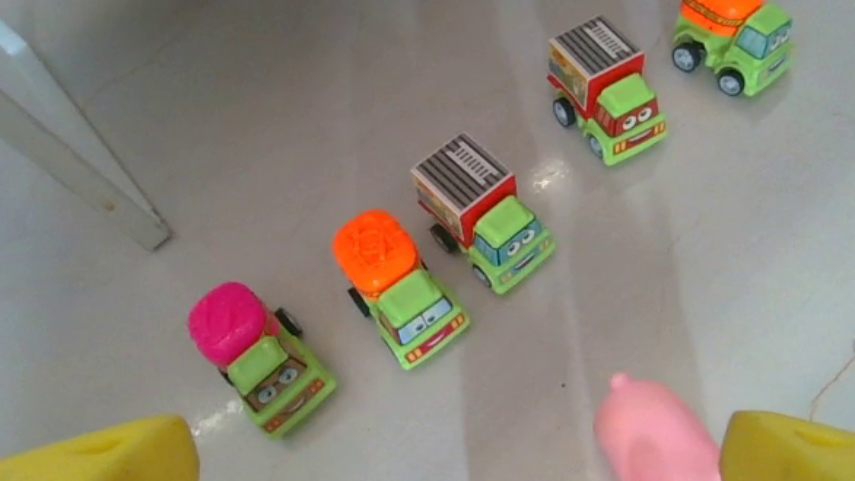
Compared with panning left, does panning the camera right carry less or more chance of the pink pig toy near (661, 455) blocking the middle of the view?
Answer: More
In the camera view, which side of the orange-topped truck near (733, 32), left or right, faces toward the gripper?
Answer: Left
